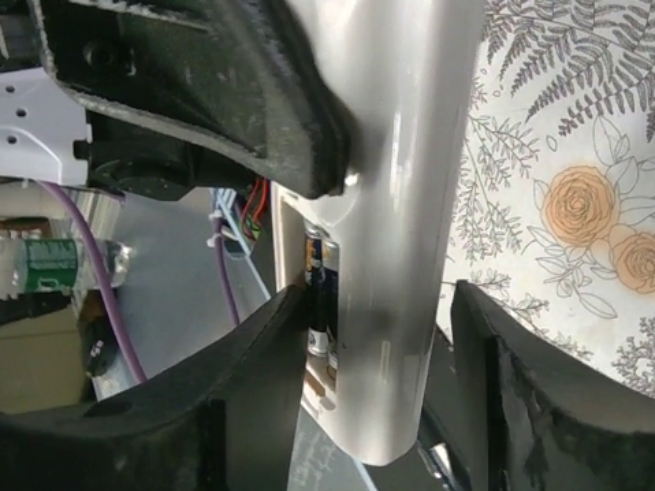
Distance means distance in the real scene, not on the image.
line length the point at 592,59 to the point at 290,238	21.1 centimetres
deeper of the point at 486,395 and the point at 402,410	The point at 402,410
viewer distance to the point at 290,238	13.5 centimetres
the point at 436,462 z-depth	35.4 centimetres
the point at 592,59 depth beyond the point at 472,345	16.5 centimetres
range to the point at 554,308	29.0 centimetres
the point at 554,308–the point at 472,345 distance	20.5 centimetres
